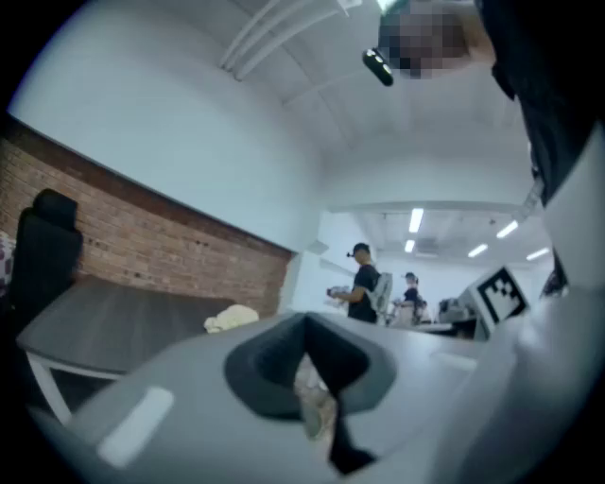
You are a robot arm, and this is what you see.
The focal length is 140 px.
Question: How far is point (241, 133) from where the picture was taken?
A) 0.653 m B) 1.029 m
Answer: B

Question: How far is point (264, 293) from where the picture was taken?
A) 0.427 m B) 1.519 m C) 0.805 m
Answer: B

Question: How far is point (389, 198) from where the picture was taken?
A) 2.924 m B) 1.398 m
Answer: B

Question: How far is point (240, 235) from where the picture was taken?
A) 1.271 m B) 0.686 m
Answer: A

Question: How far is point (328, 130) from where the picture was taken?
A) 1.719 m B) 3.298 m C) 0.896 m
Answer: A

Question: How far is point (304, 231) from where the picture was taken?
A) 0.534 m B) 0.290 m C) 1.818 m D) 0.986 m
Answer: C

